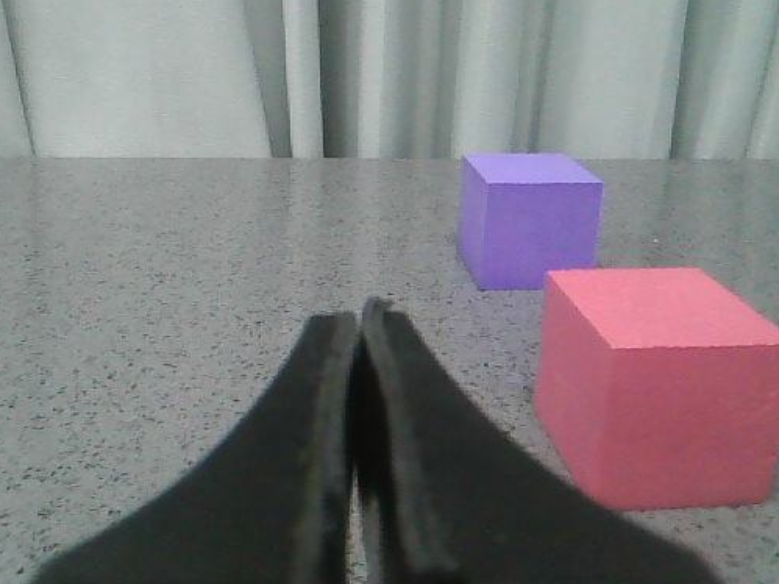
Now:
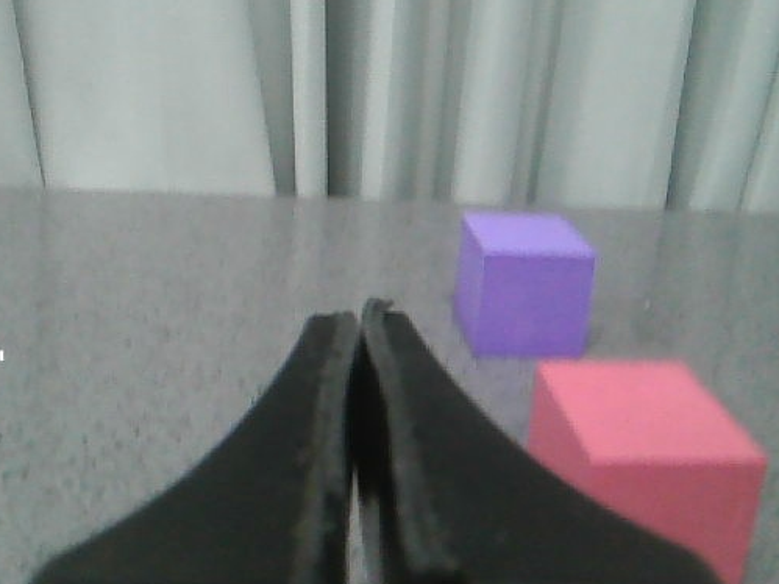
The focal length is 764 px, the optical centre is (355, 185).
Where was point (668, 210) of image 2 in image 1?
[673, 159]
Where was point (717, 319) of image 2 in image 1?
[729, 250]
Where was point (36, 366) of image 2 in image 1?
[26, 310]
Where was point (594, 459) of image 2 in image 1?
[614, 344]
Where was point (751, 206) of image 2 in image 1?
[757, 154]
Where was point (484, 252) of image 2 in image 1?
[487, 182]
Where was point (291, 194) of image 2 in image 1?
[286, 154]
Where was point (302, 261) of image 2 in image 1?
[300, 213]
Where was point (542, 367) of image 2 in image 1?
[553, 269]
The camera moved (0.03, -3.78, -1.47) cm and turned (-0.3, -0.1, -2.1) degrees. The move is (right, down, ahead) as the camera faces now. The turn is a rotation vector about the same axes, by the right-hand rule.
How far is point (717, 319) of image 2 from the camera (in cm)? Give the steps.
Same point in image 1: (729, 250)
Lens distortion: small
Corrected for the turn = (729, 250) rotated by (0.3, 0.1, 2.1) degrees = (728, 260)
Shift in y = 260 - 319 = -59 px
Pixels from centre = 260 - 185 = 75 px
Depth = (focal length * move down - pixels from centre * move ahead) / shift = (764 * (-3.78) - 75 * (-1.47)) / (-59) = (-2887.92 - (-110.25)) / (-59) = -2777.67 / (-59) = 47.1 cm
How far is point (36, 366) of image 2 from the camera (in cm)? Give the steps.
Same point in image 1: (26, 310)
Lens distortion: small
Corrected for the turn = (26, 310) rotated by (0.3, 0.1, 2.1) degrees = (24, 294)
Shift in y = 294 - 366 = -72 px
Pixels from centre = 294 - 185 = 109 px
Depth = (focal length * move down - pixels from centre * move ahead) / shift = (764 * (-3.78) - 109 * (-1.47)) / (-72) = (-2887.92 - (-160.23)) / (-72) = -2727.69 / (-72) = 37.9 cm
